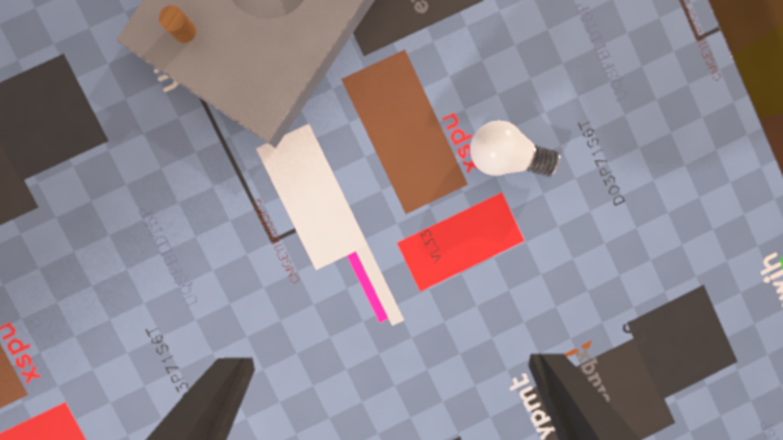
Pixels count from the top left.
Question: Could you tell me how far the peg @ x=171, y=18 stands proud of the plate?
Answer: 0.4 inches

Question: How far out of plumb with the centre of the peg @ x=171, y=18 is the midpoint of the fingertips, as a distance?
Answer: 5.6 inches

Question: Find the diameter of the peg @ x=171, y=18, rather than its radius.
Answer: 0.4 inches

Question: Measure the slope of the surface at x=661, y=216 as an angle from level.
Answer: 0°

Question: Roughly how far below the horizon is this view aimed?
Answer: 87°

